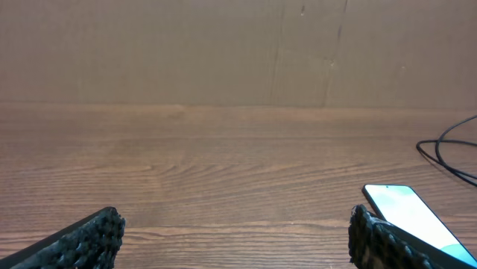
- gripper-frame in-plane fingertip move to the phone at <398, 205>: Right by 22.4 cm and down by 16.4 cm.
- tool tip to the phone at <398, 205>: 33.6 cm.
